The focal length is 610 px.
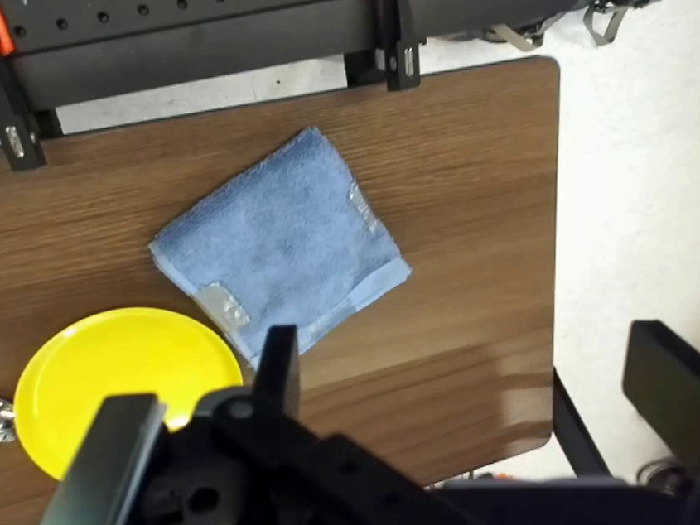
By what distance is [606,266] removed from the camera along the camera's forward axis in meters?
1.55

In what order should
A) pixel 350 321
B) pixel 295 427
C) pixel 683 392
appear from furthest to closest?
pixel 350 321 → pixel 683 392 → pixel 295 427

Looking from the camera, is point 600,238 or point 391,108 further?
point 600,238

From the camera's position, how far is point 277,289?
51.4cm

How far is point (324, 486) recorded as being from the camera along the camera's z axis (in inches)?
3.48

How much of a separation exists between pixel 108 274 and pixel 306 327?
0.551ft

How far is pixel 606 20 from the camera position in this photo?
1.28m

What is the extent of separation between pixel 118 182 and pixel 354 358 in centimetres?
26.5

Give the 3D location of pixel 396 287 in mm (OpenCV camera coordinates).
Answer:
(44, 24, 568)

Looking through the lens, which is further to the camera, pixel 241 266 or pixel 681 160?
pixel 681 160

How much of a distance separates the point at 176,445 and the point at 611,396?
183.5 centimetres

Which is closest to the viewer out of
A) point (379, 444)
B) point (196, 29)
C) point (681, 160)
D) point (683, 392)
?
point (683, 392)

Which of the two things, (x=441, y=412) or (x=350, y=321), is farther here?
(x=441, y=412)

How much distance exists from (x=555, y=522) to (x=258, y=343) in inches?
17.63

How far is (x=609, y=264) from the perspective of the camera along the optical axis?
155.0 centimetres

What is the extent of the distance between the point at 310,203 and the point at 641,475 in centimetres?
185.3

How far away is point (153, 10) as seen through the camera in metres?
0.40

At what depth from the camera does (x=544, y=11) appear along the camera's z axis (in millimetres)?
493

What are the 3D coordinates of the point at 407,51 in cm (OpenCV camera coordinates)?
(4.1, -14.7, 42.8)

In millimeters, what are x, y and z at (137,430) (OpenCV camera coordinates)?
(-36, 29, 103)

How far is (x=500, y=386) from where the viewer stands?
2.131 feet

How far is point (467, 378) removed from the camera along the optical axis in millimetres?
632

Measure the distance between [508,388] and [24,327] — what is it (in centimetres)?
46.9
